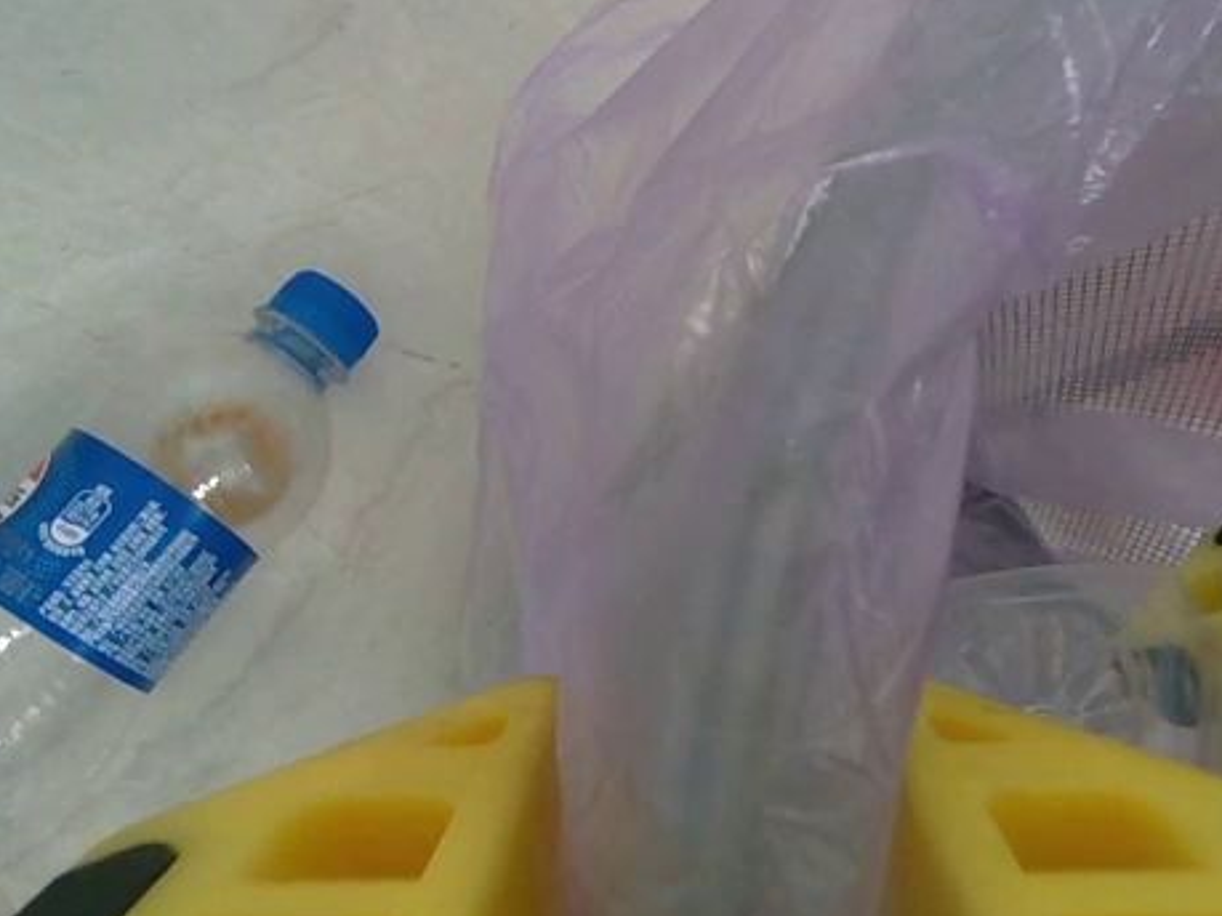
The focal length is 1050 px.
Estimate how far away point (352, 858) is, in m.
0.07
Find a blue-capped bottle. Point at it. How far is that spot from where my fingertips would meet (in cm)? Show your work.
Where the fingertips would meet: pixel (715, 731), depth ~ 9.3 cm
Blue-capped bottle: pixel (126, 539), depth ~ 24.5 cm
Forward = object depth - fingertip depth = 24.5 - 9.3 = 15.2 cm
Right of the fingertips ~ -13.7 cm
Down from the fingertips ~ 1.3 cm
Straight-line distance = sqrt(forward**2 + right**2 + down**2) = sqrt(15.2**2 + (-13.7)**2 + 1.3**2) = 20.5 cm
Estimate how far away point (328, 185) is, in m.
0.34
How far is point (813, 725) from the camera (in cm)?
7.2
